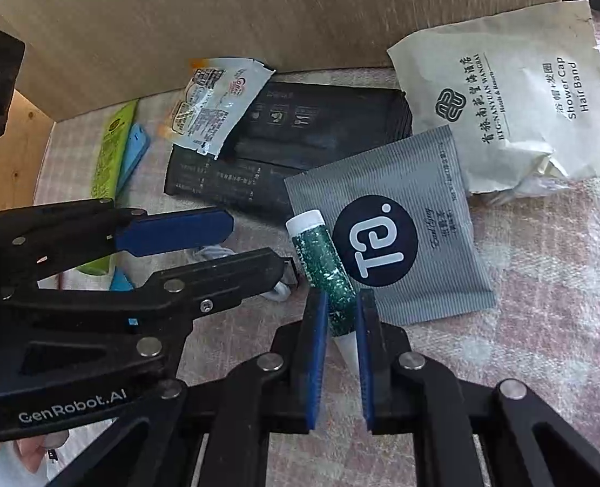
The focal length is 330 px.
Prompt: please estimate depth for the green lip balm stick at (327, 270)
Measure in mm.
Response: 125 millimetres, roughly.

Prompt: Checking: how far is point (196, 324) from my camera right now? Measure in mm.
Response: 187 millimetres from the camera.

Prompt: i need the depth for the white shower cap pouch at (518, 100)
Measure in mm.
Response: About 94 millimetres from the camera.

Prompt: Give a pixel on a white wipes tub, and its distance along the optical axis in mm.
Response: I can't tell, because I don't see any white wipes tub.

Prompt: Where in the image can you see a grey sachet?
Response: (394, 229)

